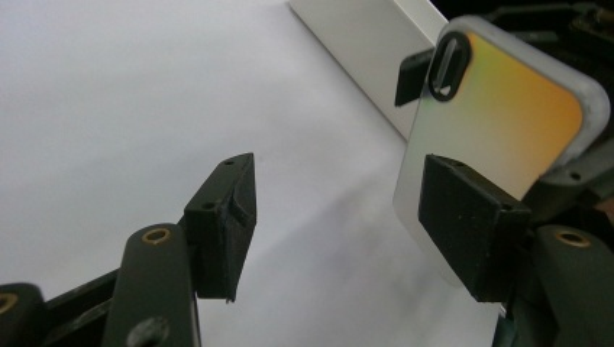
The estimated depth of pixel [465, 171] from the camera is 9 cm.
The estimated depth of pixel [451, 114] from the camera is 15 cm.
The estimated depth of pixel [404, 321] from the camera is 24 cm.
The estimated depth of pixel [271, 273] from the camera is 20 cm.
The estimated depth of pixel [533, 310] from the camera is 6 cm.
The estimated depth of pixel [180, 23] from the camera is 28 cm.
